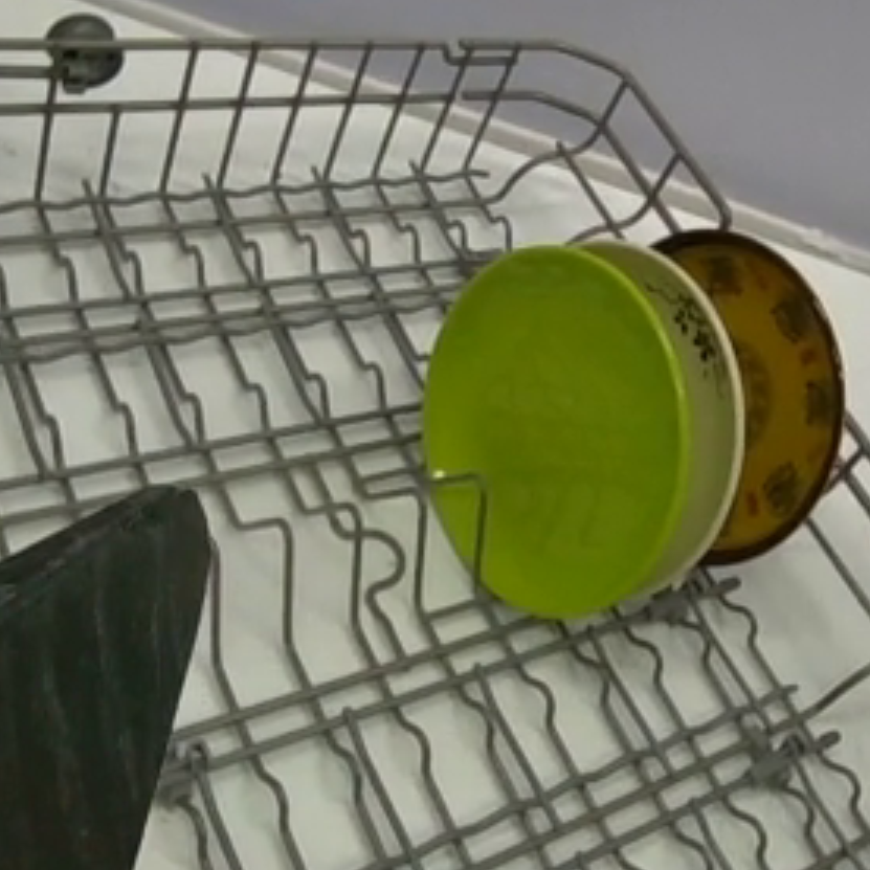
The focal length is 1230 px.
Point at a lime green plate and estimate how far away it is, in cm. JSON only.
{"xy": [557, 419], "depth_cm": 49.0}
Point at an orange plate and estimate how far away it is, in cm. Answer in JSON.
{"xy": [780, 331], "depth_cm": 53.1}
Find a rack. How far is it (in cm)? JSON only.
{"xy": [478, 855], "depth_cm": 44.5}
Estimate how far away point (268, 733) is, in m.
0.442
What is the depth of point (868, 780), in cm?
53.8
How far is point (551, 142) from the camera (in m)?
0.750
